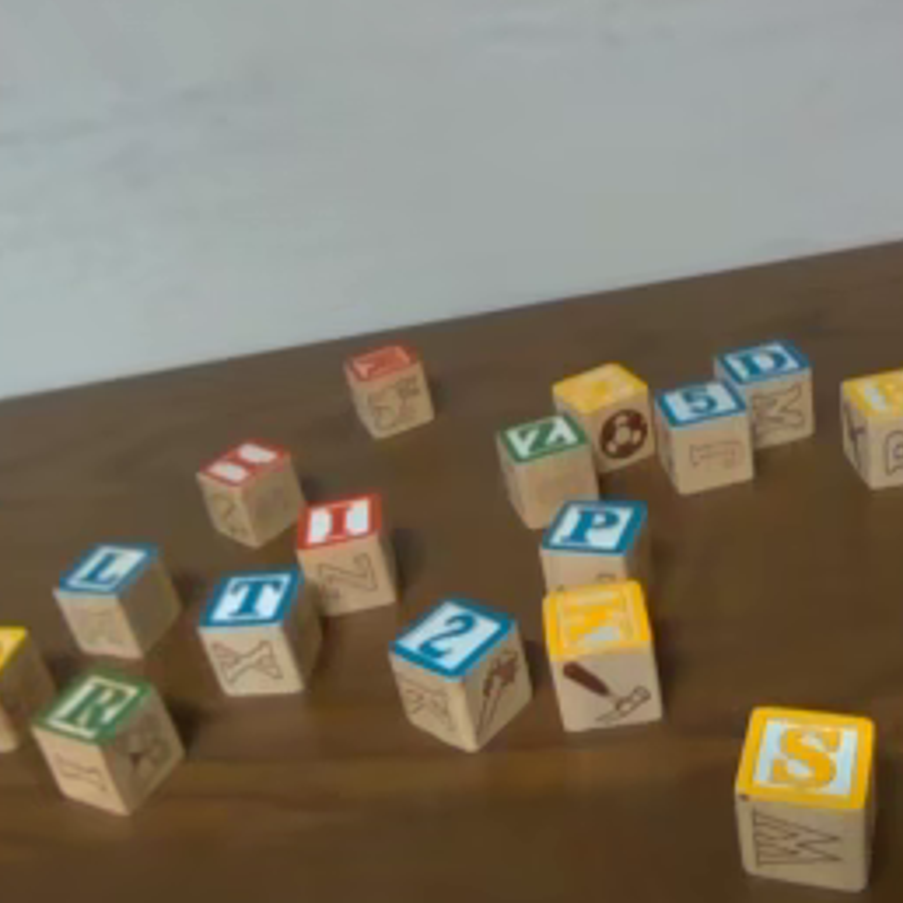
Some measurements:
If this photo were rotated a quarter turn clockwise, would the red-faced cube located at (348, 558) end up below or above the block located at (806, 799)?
above
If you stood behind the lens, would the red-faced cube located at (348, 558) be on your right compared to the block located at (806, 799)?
no
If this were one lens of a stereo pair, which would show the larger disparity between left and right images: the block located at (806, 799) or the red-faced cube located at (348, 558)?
the block
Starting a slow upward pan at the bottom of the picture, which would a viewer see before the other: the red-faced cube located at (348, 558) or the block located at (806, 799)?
the block
